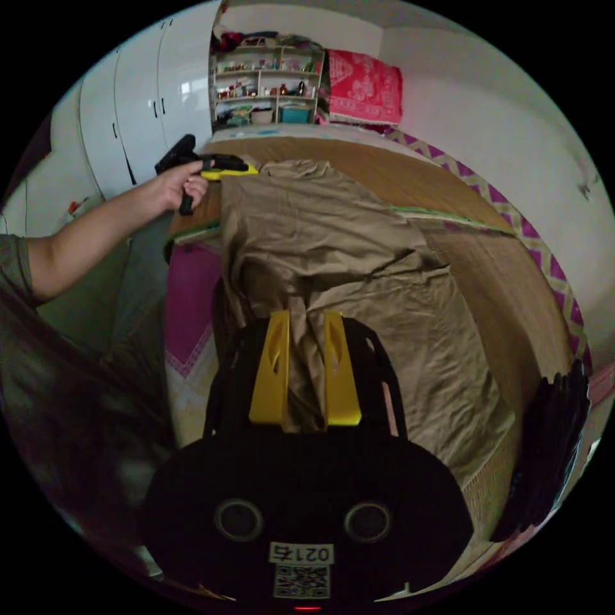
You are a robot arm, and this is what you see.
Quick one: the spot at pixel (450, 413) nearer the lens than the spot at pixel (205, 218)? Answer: Yep
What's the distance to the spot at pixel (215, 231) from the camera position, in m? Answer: 0.301 metres
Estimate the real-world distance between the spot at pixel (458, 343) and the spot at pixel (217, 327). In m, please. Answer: 0.353 metres
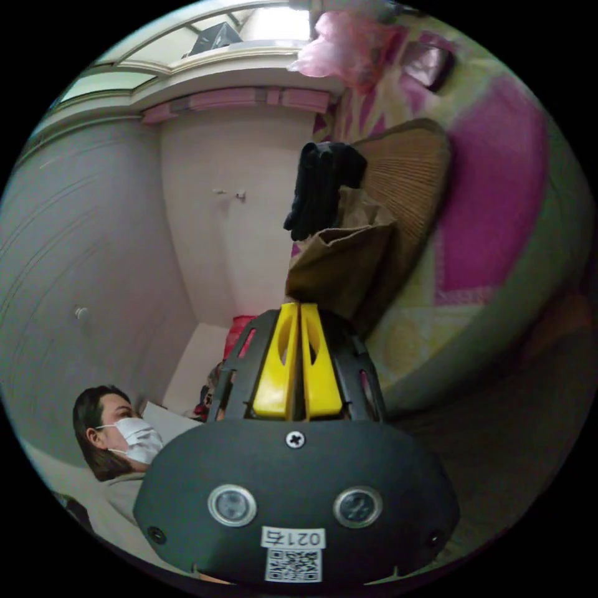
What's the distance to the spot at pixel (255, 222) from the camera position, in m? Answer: 2.032 metres
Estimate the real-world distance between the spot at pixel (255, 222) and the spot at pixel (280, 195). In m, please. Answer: 0.469 metres
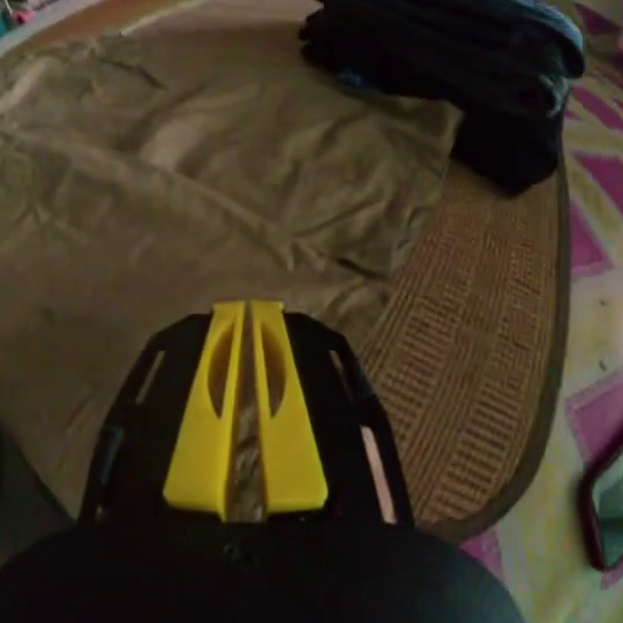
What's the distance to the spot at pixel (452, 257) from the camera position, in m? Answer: 0.242 metres
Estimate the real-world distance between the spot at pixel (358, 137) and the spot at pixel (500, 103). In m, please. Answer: 0.148 metres
